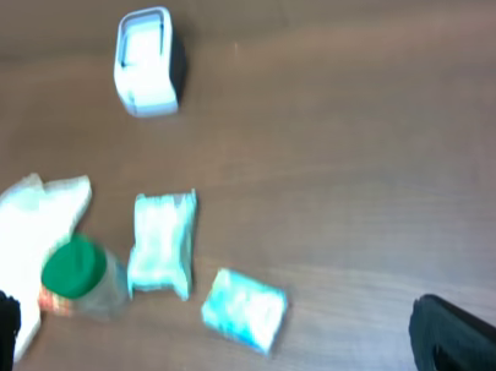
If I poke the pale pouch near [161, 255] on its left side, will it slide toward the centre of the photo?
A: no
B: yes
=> B
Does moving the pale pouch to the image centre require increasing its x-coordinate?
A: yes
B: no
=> A
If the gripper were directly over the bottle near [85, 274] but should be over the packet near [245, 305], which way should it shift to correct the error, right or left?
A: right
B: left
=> A
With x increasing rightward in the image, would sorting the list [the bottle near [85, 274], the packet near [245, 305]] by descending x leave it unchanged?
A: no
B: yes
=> A
